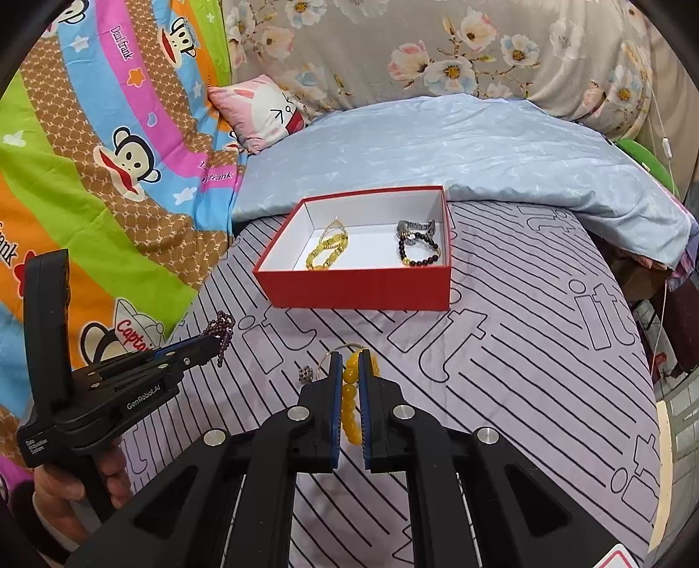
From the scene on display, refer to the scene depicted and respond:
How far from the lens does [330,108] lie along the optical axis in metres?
1.020

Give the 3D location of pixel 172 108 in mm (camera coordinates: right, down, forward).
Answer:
(-532, -553, 531)

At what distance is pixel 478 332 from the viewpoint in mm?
262

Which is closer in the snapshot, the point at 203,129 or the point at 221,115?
the point at 203,129

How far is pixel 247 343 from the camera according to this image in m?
0.326

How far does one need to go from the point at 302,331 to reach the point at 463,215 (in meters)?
0.308

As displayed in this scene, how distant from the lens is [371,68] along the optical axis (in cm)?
82.7

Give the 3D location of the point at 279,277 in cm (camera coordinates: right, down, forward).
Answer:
(-8.3, -1.9, 30.7)

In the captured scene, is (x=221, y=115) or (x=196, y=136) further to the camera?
(x=221, y=115)

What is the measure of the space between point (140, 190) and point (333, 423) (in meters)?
0.642

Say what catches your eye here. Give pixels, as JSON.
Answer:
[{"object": "yellow bead bracelet", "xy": [351, 406]}]

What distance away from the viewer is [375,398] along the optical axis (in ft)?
0.263

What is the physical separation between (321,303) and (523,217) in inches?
13.81

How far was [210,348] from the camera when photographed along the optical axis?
0.191m

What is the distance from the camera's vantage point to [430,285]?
26.6 centimetres

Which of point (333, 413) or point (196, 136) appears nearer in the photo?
point (333, 413)

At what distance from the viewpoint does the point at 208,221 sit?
1.771 ft

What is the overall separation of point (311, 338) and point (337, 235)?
0.188 metres
